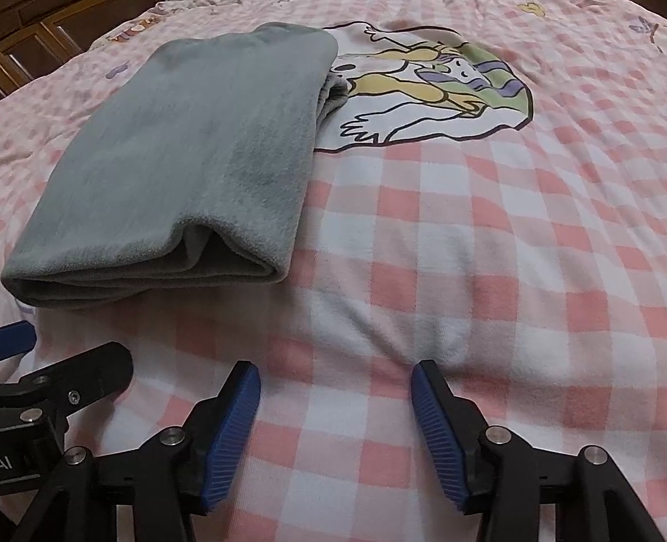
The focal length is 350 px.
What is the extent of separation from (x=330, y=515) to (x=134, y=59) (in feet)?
2.088

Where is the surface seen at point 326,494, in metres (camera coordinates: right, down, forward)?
(-0.002, 0.064, 0.085)

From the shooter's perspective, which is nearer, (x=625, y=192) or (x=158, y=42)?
(x=625, y=192)

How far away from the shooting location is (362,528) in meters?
0.078

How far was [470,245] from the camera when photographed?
11.7cm

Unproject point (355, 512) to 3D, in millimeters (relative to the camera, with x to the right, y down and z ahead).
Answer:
(6, 68, 81)

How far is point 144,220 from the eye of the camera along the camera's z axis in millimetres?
109

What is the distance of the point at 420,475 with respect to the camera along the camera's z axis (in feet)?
0.286

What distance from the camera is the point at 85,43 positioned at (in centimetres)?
81.9

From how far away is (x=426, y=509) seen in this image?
0.080m

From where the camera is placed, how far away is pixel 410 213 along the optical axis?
12.9 centimetres

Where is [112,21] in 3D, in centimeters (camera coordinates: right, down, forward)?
(-90.6, -102.7, 92.9)

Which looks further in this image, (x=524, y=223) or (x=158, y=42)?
(x=158, y=42)

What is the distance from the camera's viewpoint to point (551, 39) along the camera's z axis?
0.933 ft

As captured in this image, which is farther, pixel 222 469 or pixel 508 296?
pixel 508 296

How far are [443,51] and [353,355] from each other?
290 mm

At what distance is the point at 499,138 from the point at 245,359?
0.531 ft

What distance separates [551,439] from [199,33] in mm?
641

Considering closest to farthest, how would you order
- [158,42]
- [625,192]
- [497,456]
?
1. [497,456]
2. [625,192]
3. [158,42]

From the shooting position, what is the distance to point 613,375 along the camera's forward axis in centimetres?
8.4

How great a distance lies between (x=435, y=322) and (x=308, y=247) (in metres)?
0.053

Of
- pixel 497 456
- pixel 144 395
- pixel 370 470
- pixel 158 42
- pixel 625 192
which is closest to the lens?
pixel 497 456

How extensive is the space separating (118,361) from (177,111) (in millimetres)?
124
